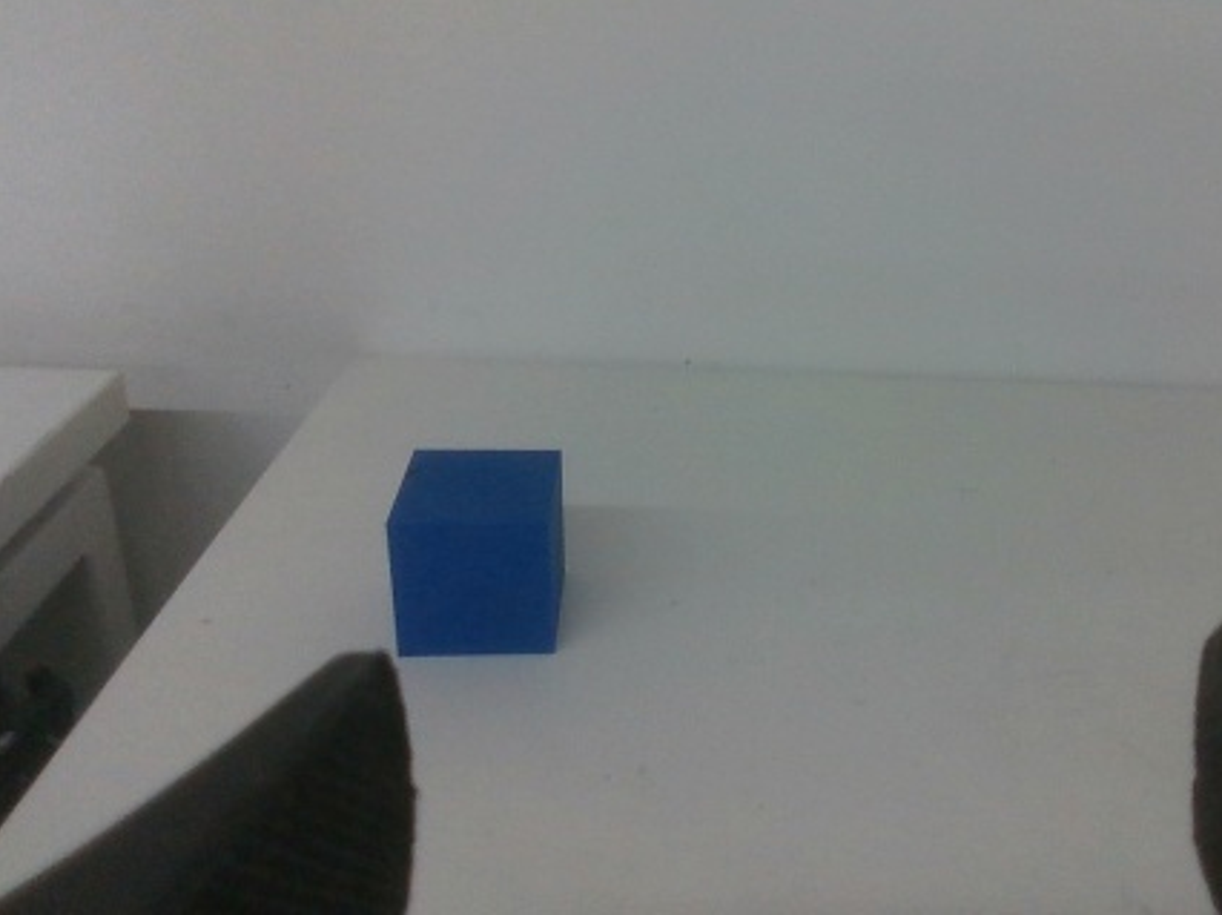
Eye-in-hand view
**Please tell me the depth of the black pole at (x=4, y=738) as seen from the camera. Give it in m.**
0.474

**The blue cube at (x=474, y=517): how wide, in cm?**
5.5

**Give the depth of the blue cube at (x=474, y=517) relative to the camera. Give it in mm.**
418

